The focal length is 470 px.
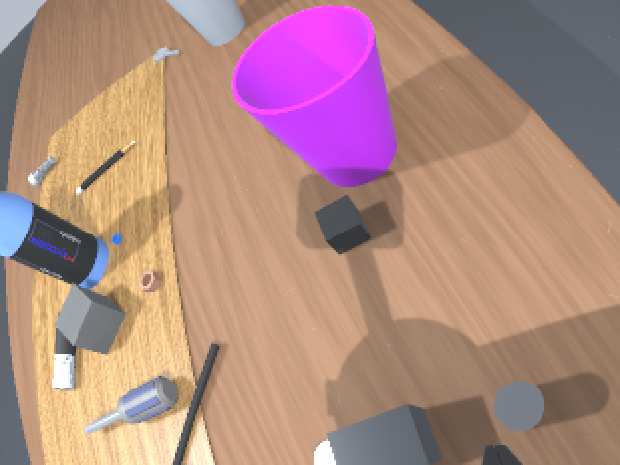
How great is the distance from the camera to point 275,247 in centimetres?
34.6

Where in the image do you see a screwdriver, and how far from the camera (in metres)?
[140,404], 0.314 metres

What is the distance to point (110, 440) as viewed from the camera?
1.133 feet

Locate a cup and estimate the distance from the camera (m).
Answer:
(309, 68), 0.320 m

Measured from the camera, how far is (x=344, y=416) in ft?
0.894

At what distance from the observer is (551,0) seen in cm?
127.7

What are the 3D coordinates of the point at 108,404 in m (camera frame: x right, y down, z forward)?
(-0.181, 0.136, 0.360)

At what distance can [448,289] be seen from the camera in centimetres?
27.8

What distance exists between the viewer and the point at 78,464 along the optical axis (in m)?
0.354

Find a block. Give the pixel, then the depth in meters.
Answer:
[384,448], 0.213 meters

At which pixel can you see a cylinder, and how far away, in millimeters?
(519, 406), 189 millimeters

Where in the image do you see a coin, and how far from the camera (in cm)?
(326,462), 26.3 cm

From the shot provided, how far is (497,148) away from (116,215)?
35.7cm

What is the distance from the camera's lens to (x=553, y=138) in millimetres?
290

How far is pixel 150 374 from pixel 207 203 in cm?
14.8

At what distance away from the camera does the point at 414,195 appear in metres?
0.315

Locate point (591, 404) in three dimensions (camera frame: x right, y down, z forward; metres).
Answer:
(0.156, 0.094, 0.212)
